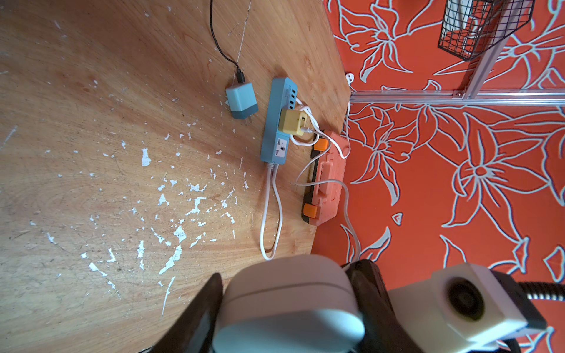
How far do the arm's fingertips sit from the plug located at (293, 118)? Distance is 12.1 inches.
